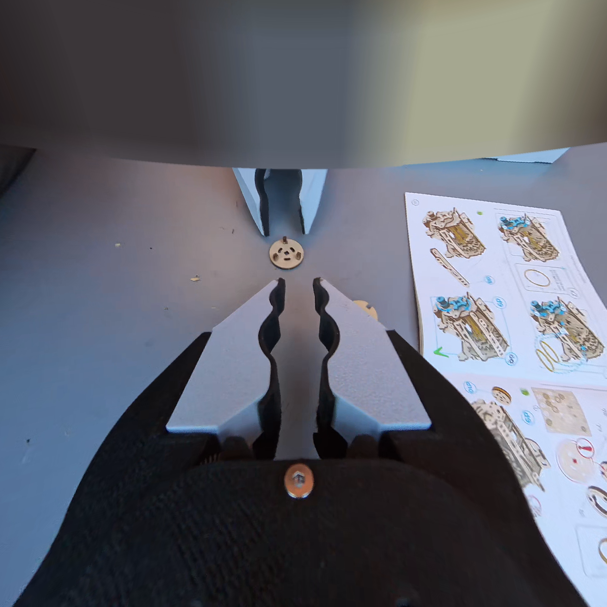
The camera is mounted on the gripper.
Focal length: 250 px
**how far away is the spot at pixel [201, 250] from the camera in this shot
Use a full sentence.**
From the viewpoint of this photo, the spot at pixel [201, 250] is 19.2 cm away.

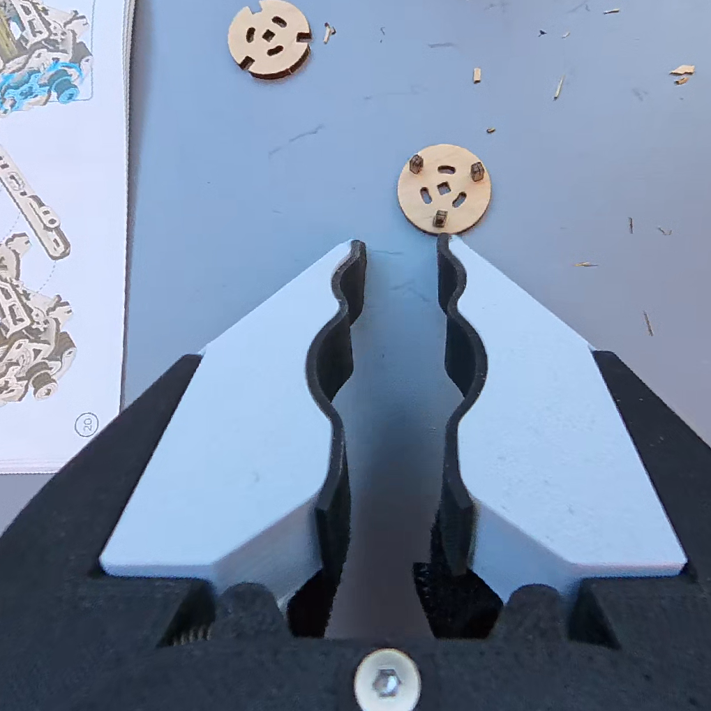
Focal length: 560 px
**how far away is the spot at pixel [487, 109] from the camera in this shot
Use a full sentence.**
From the viewpoint of this photo, the spot at pixel [487, 109] is 15.2 cm away.

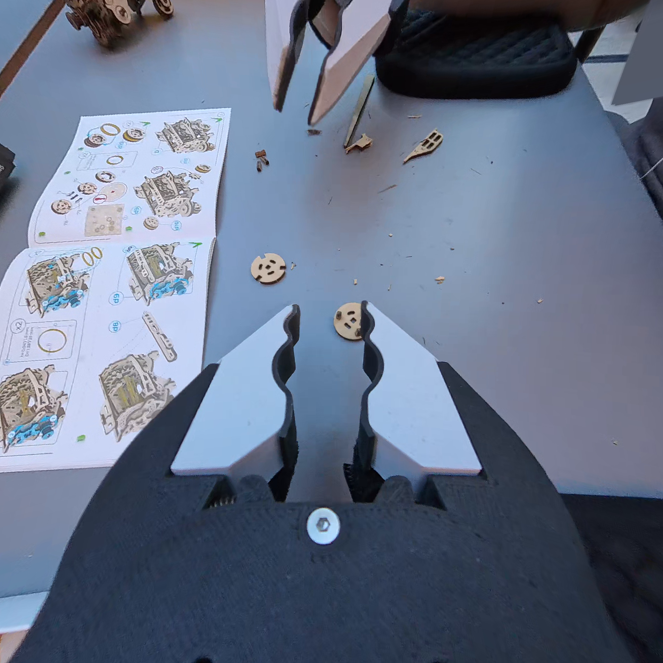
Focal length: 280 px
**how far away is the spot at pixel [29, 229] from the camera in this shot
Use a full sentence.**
From the viewpoint of this photo, the spot at pixel [29, 229] is 21.3 cm away.

